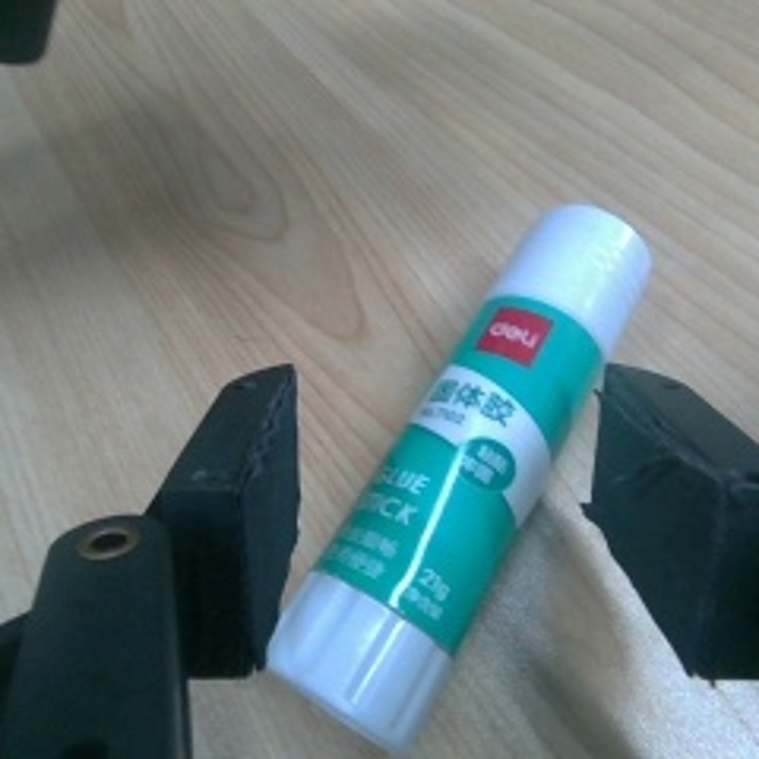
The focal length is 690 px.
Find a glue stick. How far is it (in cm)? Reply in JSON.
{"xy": [374, 621], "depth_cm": 9.5}
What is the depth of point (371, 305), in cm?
15.1
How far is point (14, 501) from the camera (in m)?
0.13
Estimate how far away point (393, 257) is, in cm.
15.9
